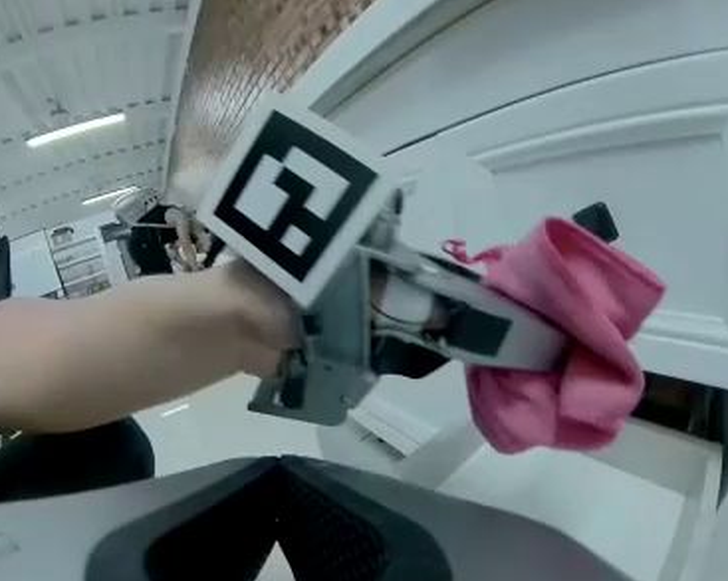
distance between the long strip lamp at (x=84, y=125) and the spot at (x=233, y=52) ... 3.26 m
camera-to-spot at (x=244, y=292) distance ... 0.13 m
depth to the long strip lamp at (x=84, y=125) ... 2.70 m
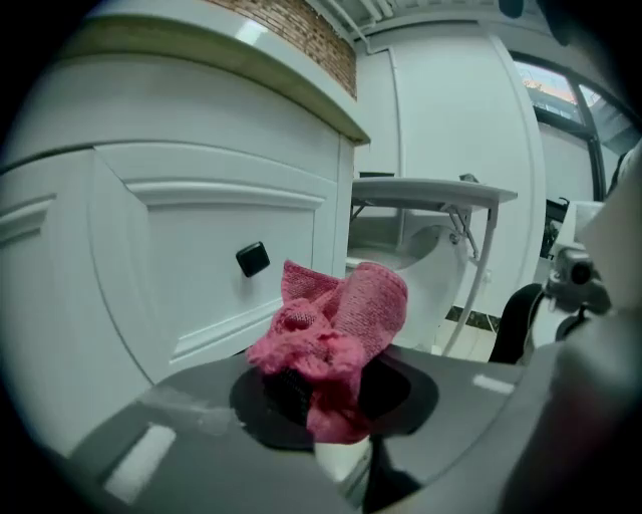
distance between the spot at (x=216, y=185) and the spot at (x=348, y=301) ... 0.14 m
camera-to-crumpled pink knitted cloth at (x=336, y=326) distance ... 0.07 m
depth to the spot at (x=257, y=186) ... 0.14 m
